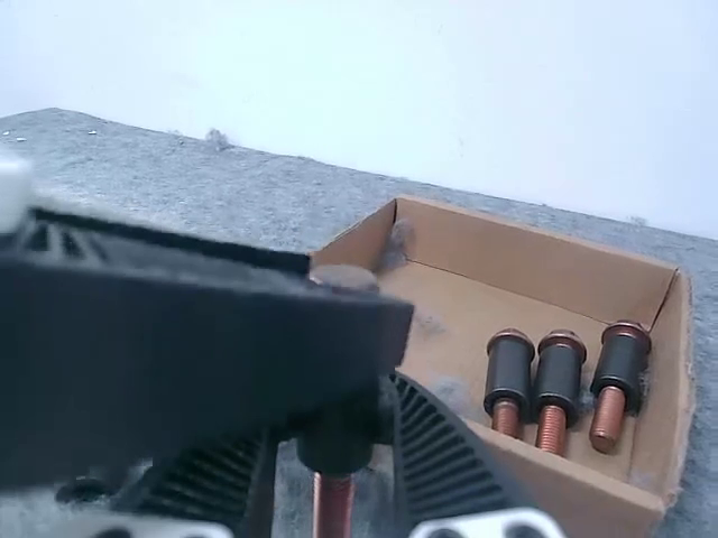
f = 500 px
I'd like the distance from the camera to the box floor at pixel (449, 308). Tell me briefly.
Roughly 26.9 cm.
I'd like the distance from the camera to the sleeve at pixel (338, 435). Tell me briefly.
Roughly 11.0 cm.
I'd like the distance from the camera to the surface at (147, 117). Tell me briefly.
Roughly 53.8 cm.
I'd like the distance from the camera to the surface at (439, 230). Tell me briefly.
Roughly 28.8 cm.
I'd like the distance from the camera to the surface at (643, 195). Tell me briefly.
Roughly 36.6 cm.
I'd like the distance from the camera to the surface at (343, 128). Tell me briefly.
Roughly 44.4 cm.
does the surface at (441, 374) sit further than 44 cm away from the lens
Return a boolean.
False
